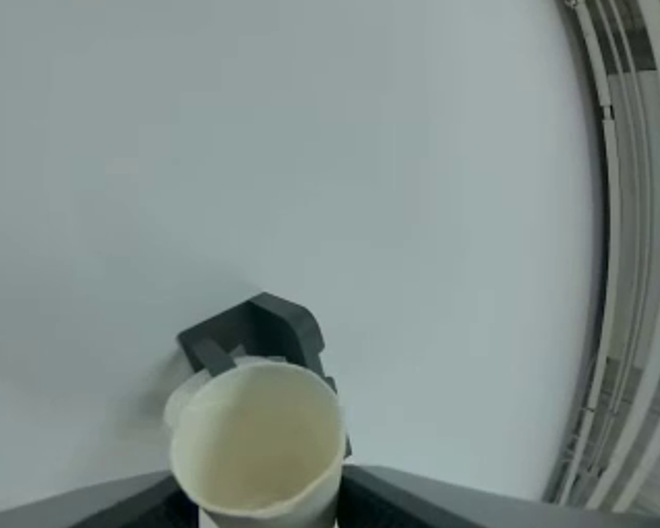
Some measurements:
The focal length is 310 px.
- Compute the depth of point [77, 148] in camera coordinates. Answer in inches.
- 7.9 in.
- Compute the depth of point [338, 243] in camera coordinates. Answer in inches.
- 14.4 in.
- Compute the depth of point [284, 92] in camera coordinates. Answer in inches.
- 12.3 in.
